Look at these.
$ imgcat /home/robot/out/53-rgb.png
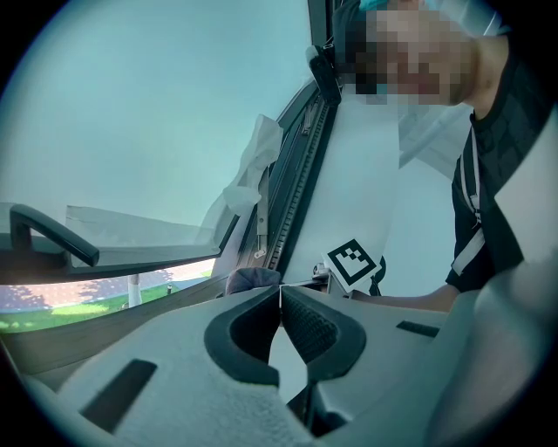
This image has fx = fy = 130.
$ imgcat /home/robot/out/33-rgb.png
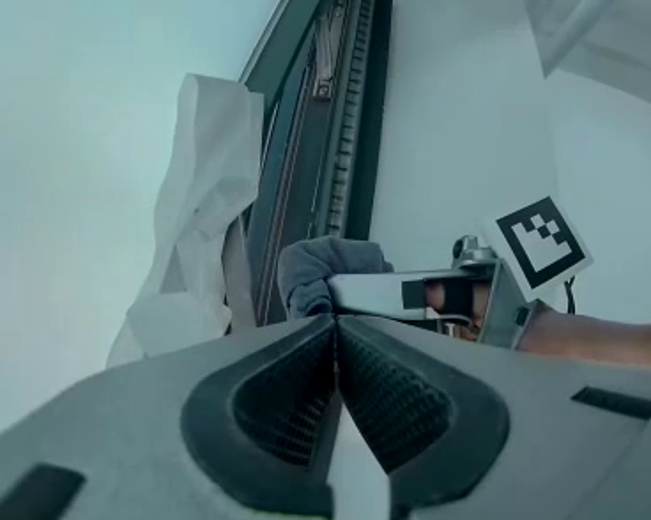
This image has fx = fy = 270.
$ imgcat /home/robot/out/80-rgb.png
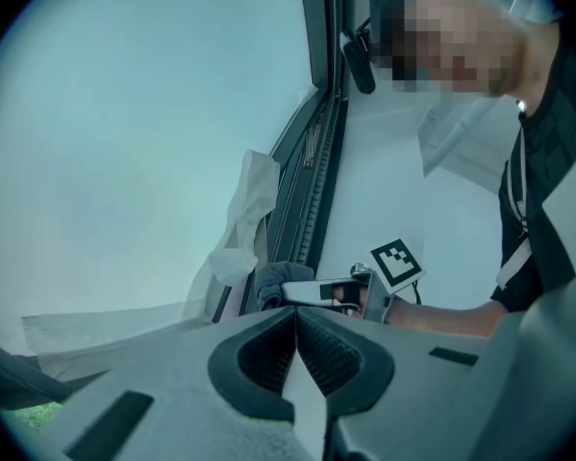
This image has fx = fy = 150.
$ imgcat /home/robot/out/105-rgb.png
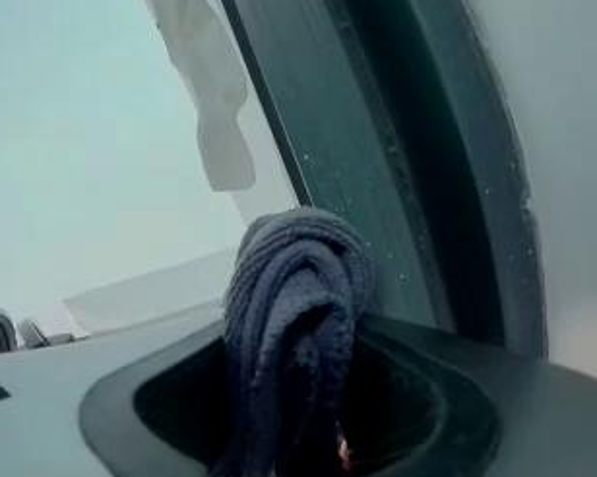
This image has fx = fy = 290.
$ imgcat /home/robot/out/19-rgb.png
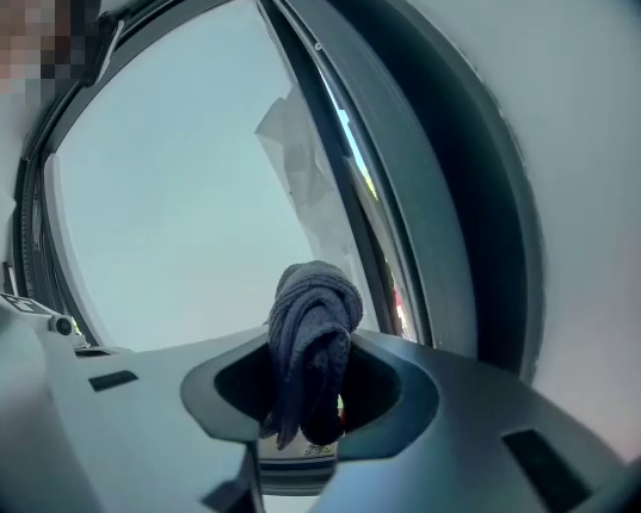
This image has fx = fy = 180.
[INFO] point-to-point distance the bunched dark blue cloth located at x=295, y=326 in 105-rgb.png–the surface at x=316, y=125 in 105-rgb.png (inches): 2.5
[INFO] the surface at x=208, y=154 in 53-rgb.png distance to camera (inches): 9.1
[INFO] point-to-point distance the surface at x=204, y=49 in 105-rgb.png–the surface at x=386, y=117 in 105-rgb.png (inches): 6.5
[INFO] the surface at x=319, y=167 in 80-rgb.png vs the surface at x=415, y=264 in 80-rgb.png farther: surface at x=319, y=167 in 80-rgb.png
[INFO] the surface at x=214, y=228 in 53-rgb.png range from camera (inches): 13.9
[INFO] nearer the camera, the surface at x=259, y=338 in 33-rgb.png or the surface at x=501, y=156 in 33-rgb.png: surface at x=259, y=338 in 33-rgb.png
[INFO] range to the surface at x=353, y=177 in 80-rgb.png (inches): 15.0
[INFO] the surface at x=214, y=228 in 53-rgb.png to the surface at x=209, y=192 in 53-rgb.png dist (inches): 4.5
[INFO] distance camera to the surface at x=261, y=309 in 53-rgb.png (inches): 3.1
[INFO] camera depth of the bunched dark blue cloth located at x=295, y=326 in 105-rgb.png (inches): 3.3
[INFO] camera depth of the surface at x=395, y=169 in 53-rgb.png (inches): 12.3
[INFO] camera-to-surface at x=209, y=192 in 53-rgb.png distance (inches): 11.2
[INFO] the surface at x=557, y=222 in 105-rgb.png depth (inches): 2.8
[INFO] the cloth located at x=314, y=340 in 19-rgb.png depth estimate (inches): 3.1
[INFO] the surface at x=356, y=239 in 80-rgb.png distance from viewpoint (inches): 13.5
